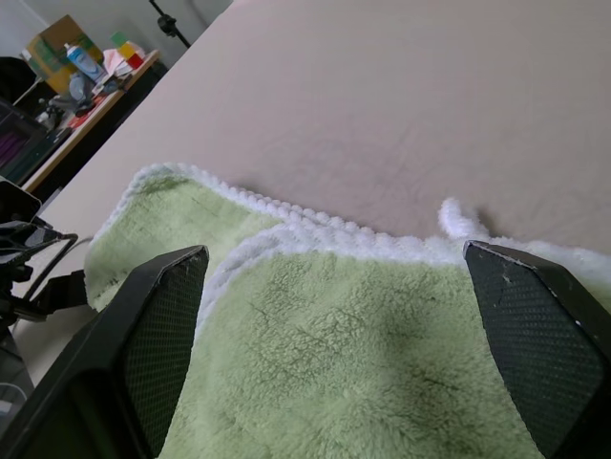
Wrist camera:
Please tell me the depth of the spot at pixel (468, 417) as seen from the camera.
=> 9.7 centimeters
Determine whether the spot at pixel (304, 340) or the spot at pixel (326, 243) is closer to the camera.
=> The spot at pixel (304, 340)
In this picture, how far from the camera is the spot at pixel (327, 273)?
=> 14.8 centimeters
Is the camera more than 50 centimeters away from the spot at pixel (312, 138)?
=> No
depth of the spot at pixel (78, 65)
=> 122.5 centimeters
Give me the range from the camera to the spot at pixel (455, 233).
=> 13.9 centimeters
